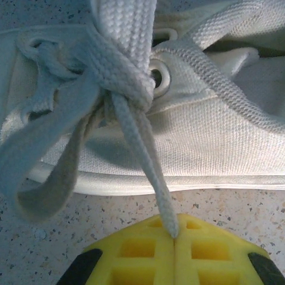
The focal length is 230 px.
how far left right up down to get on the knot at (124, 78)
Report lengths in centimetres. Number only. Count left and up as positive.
[+1.4, +5.9]

